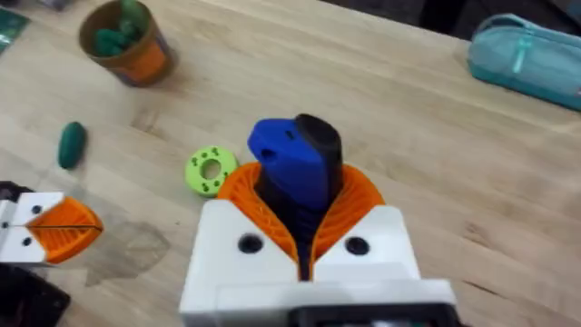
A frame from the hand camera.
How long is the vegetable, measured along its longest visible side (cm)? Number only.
9.0
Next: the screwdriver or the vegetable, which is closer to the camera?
screwdriver
